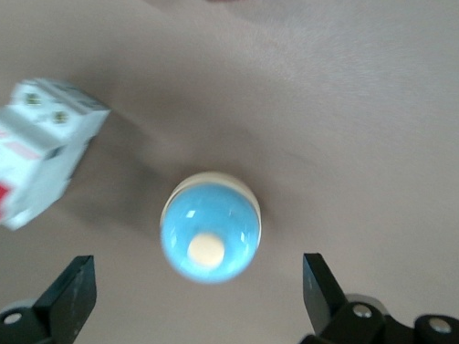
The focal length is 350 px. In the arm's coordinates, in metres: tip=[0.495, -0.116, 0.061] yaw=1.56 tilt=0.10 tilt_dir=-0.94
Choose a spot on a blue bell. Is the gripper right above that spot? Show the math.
Blue bell: pixel (209, 227)
Where the gripper would land: (205, 232)
Gap right in the image ≈ 0.002 m
Gap up in the image ≈ 0.002 m
Image right, in the arm's axes = (cos(yaw), sin(yaw)) = (cos(1.56), sin(1.56)) = (0.011, 1.000)
Image up, in the arm's axes = (-sin(yaw), cos(yaw)) = (-1.000, 0.011)
Move = gap right * image right + gap up * image up = 0.002 * (0.011, 1.000) + 0.002 * (-1.000, 0.011) = (-0.002, 0.002) m
Goal = tip + move = (0.495, -0.116) + (-0.002, 0.002) = (0.493, -0.114) m
Length of the move = sqrt((-0.002)^2 + 0.002^2) = 0.003 m
Lined up (within 0.02 m)? 0.003 < 0.02, so yes
